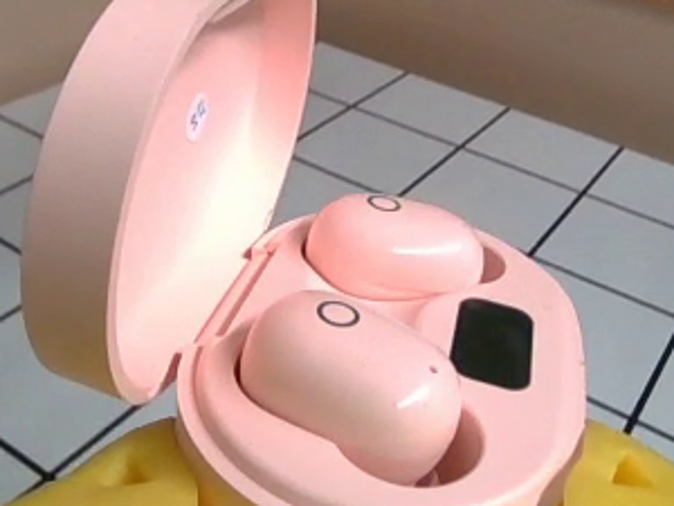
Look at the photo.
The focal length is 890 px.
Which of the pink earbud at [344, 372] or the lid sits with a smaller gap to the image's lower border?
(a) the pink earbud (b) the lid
(a)
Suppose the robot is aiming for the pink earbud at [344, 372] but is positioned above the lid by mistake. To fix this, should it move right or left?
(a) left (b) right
(b)
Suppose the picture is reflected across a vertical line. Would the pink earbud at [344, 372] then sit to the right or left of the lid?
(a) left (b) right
(a)
